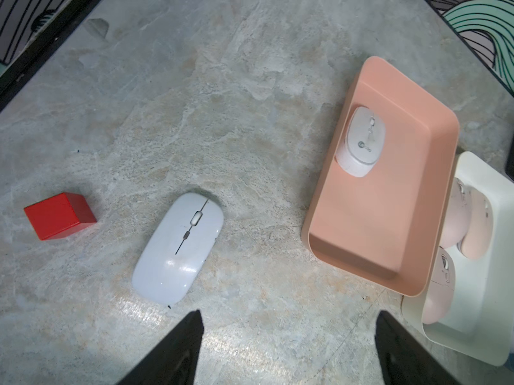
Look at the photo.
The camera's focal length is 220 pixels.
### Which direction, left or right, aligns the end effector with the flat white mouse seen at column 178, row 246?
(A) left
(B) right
(A)

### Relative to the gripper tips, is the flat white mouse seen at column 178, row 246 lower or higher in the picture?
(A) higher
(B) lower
(A)

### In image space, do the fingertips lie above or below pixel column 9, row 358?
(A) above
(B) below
(A)

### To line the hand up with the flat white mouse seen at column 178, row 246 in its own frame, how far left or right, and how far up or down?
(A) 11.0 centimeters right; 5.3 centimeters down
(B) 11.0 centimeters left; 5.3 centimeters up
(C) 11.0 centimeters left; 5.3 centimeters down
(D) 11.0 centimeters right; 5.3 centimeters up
(C)

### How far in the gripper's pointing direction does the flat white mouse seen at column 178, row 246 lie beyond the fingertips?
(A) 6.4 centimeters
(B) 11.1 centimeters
(B)

